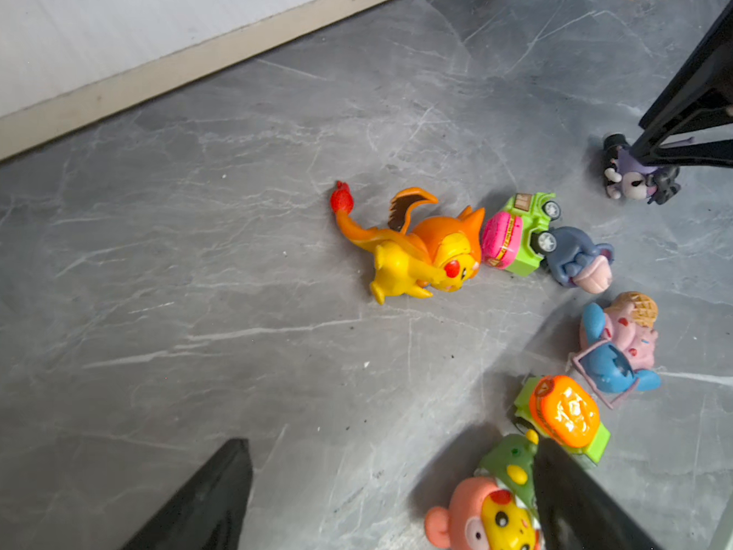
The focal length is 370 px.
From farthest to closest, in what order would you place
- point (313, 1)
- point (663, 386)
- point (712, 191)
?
point (712, 191)
point (663, 386)
point (313, 1)

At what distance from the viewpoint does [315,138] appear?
22.2cm

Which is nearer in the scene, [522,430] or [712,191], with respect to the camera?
[522,430]

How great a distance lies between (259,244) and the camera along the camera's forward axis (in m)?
0.201

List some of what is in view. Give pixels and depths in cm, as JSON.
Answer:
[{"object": "pink-topped green car", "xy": [517, 235], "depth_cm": 20.4}, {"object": "grey donkey", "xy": [578, 259], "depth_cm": 20.8}, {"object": "orange dragon", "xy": [421, 246], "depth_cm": 18.0}, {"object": "cone", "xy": [617, 347], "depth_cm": 19.3}, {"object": "orange-topped green car", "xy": [562, 416], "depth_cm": 17.3}]

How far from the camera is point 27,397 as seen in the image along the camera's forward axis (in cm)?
16.7

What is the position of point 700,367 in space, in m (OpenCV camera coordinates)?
(0.229, 0.059, 0.238)

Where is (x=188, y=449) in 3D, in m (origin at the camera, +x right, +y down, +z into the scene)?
(-0.077, 0.071, 0.173)

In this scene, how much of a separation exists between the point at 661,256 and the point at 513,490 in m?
0.206

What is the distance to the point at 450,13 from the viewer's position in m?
0.272

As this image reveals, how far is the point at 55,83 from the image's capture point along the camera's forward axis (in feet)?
0.442

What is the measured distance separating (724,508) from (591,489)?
0.794 ft

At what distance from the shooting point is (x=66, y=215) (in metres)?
0.186

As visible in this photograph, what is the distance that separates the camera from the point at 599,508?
70mm

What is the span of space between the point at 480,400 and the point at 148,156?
216mm

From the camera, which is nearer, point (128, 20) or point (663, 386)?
point (128, 20)

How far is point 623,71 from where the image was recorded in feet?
0.982

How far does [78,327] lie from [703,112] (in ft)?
1.013
